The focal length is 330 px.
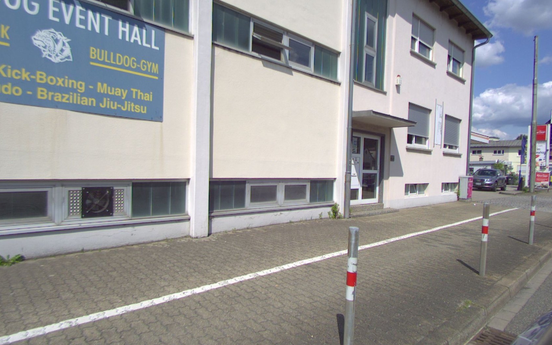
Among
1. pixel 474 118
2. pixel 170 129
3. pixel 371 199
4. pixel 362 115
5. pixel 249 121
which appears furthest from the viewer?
pixel 474 118

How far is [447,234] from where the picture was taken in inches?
280

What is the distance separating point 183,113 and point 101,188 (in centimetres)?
179

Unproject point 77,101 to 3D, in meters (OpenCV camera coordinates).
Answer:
(-2.79, -0.96, 4.51)

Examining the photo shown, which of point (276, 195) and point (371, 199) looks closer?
point (276, 195)

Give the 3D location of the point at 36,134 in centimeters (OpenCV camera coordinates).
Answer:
(-318, -48, 424)

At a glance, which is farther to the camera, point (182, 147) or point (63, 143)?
point (182, 147)

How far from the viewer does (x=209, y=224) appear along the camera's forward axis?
238 inches

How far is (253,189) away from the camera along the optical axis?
6986mm

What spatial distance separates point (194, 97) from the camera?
224 inches

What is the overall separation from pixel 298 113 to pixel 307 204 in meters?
2.10

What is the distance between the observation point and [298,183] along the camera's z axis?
7765 millimetres

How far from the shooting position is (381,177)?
10453mm

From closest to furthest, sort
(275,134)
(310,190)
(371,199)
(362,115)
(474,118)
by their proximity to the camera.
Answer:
(275,134) → (310,190) → (362,115) → (371,199) → (474,118)

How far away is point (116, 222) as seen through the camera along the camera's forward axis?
4.91 metres

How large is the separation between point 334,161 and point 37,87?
21.2ft

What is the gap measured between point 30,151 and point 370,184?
931 cm

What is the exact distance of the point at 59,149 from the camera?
4.40m

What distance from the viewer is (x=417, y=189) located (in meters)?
12.4

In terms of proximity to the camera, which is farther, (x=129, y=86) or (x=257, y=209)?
(x=257, y=209)

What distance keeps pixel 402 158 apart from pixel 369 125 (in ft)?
7.25

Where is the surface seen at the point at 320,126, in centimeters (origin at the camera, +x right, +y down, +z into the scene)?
(112, -111, 815)

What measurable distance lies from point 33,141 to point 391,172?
953cm
